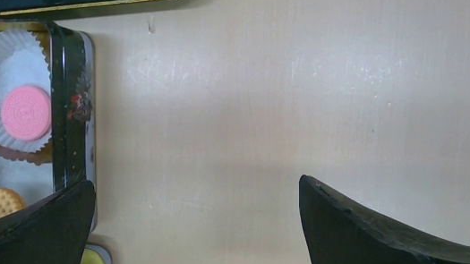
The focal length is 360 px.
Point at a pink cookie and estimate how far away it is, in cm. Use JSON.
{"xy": [25, 109], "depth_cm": 28.0}
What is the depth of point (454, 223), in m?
0.250
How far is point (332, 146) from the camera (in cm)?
25.8
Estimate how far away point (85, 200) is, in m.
0.139
